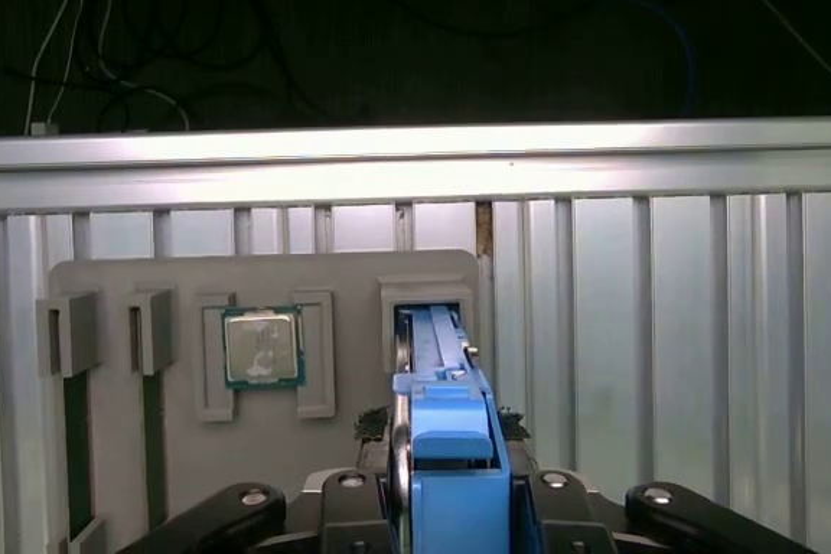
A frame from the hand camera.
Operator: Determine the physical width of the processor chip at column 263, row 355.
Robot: About 34 mm
